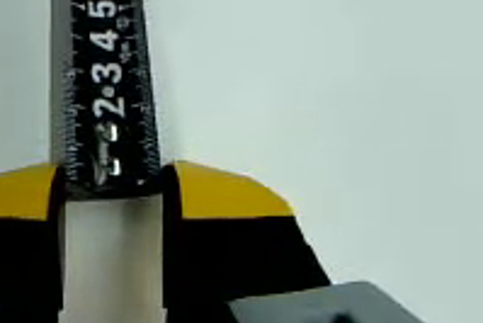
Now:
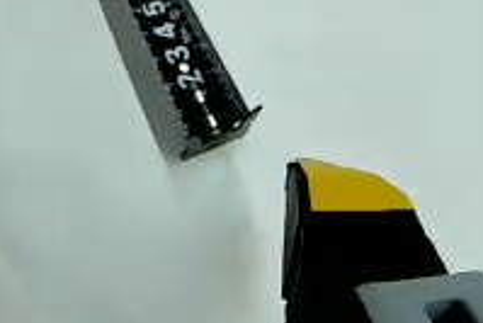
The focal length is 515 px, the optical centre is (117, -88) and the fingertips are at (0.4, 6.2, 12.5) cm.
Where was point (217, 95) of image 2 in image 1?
[133, 139]
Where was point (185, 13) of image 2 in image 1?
[135, 25]
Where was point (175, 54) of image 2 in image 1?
[104, 72]
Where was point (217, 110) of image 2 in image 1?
[125, 157]
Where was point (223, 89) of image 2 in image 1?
[142, 133]
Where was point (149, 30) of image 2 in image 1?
[84, 34]
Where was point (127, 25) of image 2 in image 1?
[63, 21]
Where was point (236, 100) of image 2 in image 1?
[151, 153]
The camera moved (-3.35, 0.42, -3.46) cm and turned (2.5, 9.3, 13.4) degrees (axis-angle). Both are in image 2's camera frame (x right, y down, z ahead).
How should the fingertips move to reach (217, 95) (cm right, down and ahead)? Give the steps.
In image 1: (133, 139)
Lens distortion: significant, but it mostly cancels in the depth
Corrected for the turn = (133, 139) rotated by (-2.5, -9.3, -13.4) degrees = (105, 166)
Shift in x = 105 - 217 = -112 px
Pixels from centre = 105 - 117 = -12 px
Depth = (focal length · move right - pixels from centre · move ahead) / shift = (515 · (-3.35) - (-12) · (-3.46)) / (-112) = (-1725.25 - 41.52) / (-112) = -1766.77 / (-112) = 15.8 cm
Right of the camera ≈ 3.2 cm
Down from the camera ≈ 6.0 cm
From the fingertips = (right, down, depth) - fingertips = (3.2, 6.0, 15.8) - (0.4, 6.2, 12.5) = (2.8, -0.2, 3.3) cm
If I closed now, would that point be between the fingertips? no
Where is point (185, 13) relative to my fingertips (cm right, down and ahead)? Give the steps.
In image 1: (135, 25)
Lens distortion: small
Corrected for the turn = (135, 25) rotated by (-2.5, -9.3, -13.4) degrees = (80, 51)
Shift in x = 80 - 185 = -105 px
Pixels from centre = 80 - 117 = -37 px
Depth = (focal length · move right - pixels from centre · move ahead) / shift = (515 · (-3.35) - (-37) · (-3.46)) / (-105) = (-1725.25 - 128.02) / (-105) = -1853.27 / (-105) = 17.7 cm
Right of the camera = (x - centre x) · depth / focal length = (185 - 117) · 17.7 / 515 = 2.3 cm
Down from the camera = (y - centre y) · depth / focal length = (13 - (-88)) · 17.7 / 515 = 3.5 cm
From the fingertips = (right, down, depth) - fingertips = (2.3, 3.5, 17.7) - (0.4, 6.2, 12.5) = (1.9, -2.7, 5.2) cm
If I closed now, would that point be between the fingertips? no
